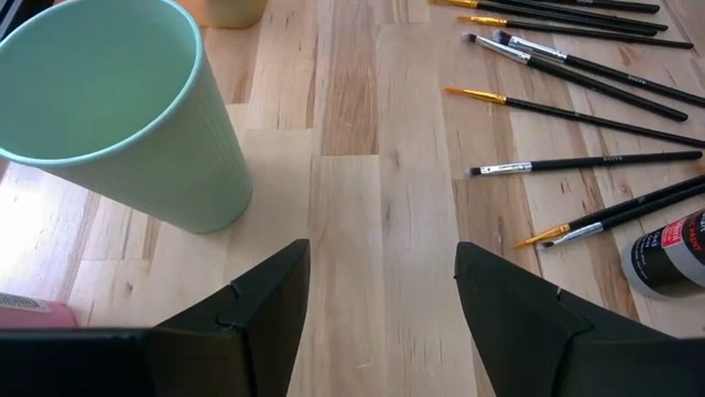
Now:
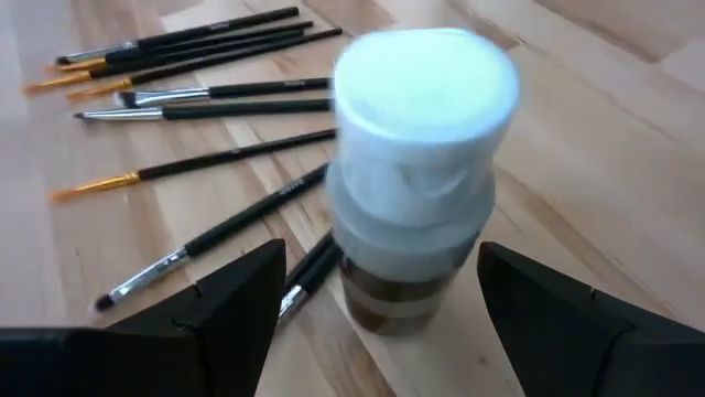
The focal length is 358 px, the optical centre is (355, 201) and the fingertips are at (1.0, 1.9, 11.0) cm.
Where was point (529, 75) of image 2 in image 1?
out of view
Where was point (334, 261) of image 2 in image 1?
[628, 219]
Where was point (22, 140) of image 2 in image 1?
[426, 38]
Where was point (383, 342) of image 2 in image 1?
[648, 294]
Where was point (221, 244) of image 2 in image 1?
[548, 172]
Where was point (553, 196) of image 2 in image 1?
out of view
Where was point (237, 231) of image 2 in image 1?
[561, 169]
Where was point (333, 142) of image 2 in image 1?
[649, 140]
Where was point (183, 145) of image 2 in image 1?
[533, 89]
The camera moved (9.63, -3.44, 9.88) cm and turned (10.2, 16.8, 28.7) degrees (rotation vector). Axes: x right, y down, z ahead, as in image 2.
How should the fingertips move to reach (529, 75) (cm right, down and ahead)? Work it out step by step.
In image 1: out of view, so can't triangulate
Estimated depth ~ 20.3 cm
Right of the camera = (x - centre x) * depth / focal length = (529 - 355) * 20.3 / 358 = 9.9 cm
Down from the camera = (y - centre y) * depth / focal length = (75 - 201) * 20.3 / 358 = -7.1 cm
From the fingertips = (right, down, depth) - fingertips = (9.9, -7.1, 20.3) - (1.0, 1.9, 11.0) = (8.9, -9.0, 9.3) cm
Would closing now pinch that exact spot? no
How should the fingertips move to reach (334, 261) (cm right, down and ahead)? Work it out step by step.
In image 1: (628, 219)
Lens distortion: small
Corrected for the turn = (628, 219) rotated by (-10.2, -16.8, -28.7) degrees = (486, 183)
Parallax in x = 486 - 334 = 152 px
Pixels from centre = 486 - 355 = 131 px
Depth = (focal length * move right - pixels from centre * move ahead) / parallax = (358 * 9.63 - 131 * 9.88) / 152 = (3447.54 - 1294.28) / 152 = 2153.26 / 152 = 14.2 cm
Right of the camera = (x - centre x) * depth / focal length = (334 - 355) * 14.2 / 358 = -0.8 cm
Down from the camera = (y - centre y) * depth / focal length = (261 - 201) * 14.2 / 358 = 2.4 cm
From the fingertips = (right, down, depth) - fingertips = (-0.8, 2.4, 14.2) - (1.0, 1.9, 11.0) = (-1.8, 0.5, 3.2) cm
Would closing now pinch that exact spot? no
